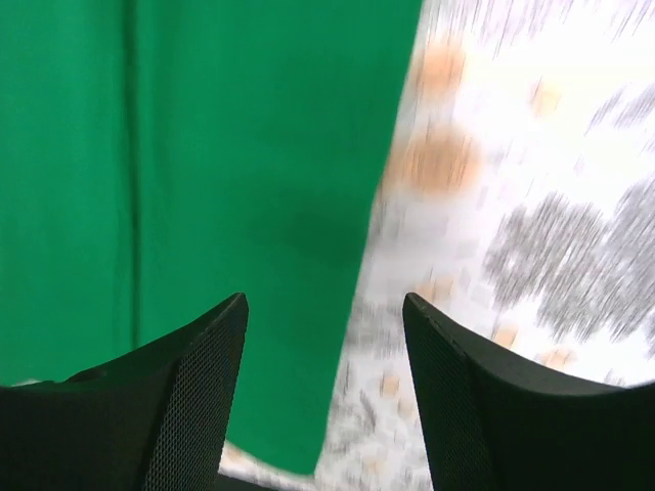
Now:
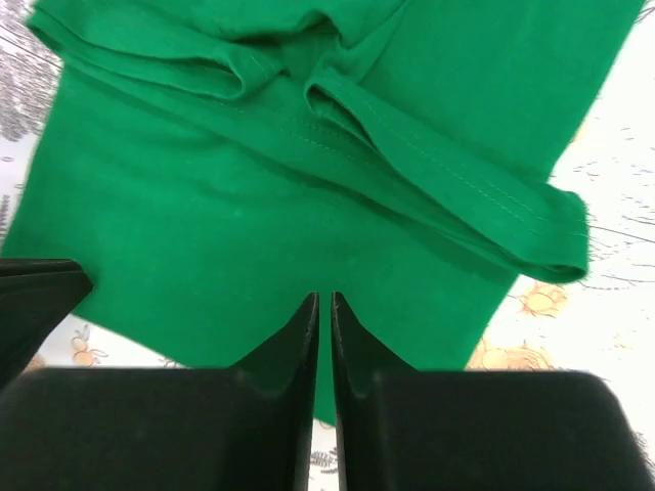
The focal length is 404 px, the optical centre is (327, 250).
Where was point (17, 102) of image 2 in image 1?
out of view
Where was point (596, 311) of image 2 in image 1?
[500, 65]
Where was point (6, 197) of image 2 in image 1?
out of view
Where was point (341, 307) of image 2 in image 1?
on the gripper
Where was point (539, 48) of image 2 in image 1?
out of view
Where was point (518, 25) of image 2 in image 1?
out of view
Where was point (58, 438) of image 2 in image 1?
on the gripper
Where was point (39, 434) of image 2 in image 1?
on the gripper
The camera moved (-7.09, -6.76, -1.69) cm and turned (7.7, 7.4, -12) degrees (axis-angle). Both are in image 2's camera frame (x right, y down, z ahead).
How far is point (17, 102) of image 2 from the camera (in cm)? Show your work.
Same point in image 1: out of view, so can't triangulate
Estimated depth ≈ 20.9 cm
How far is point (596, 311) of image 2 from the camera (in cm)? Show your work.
Same point in image 1: (500, 65)
Lens distortion: small
Without the rotation = (500, 65) rotated by (-7.7, -7.4, 12) degrees = (461, 164)
Shift in y = 164 − 311 = -147 px
Pixels from centre = 164 − 250 = -86 px
Depth = (focal length × move down − pixels from centre × move ahead) / shift = (404 × (-6.76) − (-86) × (-1.69)) / (-147) = (-2731.04 − 145.34) / (-147) = -2876.38 / (-147) = 19.6 cm
